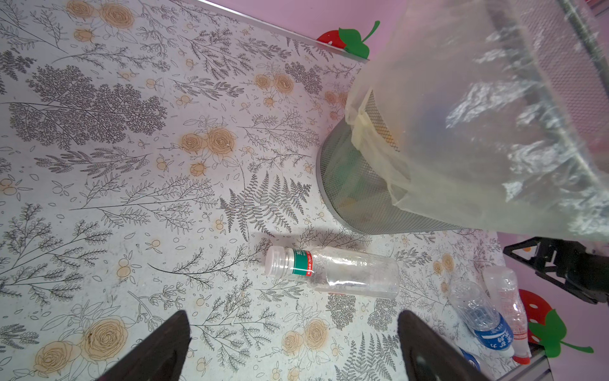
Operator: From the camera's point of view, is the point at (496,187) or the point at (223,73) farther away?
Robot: the point at (223,73)
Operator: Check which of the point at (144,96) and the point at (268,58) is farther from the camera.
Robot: the point at (268,58)
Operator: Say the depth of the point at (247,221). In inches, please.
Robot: 12.4 in
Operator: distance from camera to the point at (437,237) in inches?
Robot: 18.5 in
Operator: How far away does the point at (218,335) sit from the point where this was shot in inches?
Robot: 10.6 in
